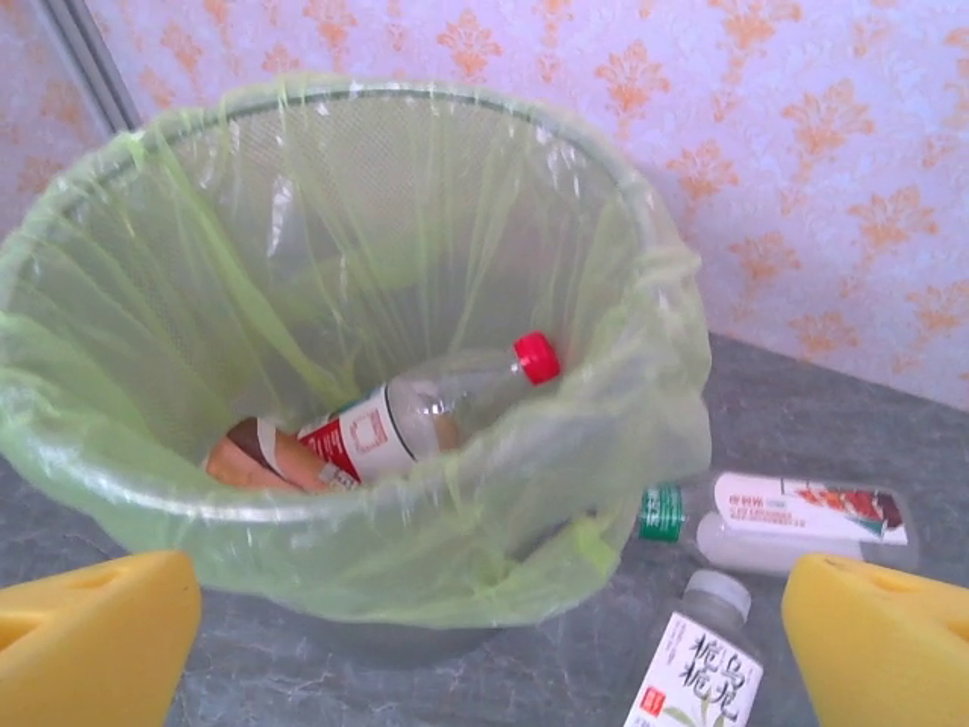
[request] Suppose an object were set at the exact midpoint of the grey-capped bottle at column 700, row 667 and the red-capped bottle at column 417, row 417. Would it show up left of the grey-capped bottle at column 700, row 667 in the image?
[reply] yes
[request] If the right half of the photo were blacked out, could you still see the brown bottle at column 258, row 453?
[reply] yes
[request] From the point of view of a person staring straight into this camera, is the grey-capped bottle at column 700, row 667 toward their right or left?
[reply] left
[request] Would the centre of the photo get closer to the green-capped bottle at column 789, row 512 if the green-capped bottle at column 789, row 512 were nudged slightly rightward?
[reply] no
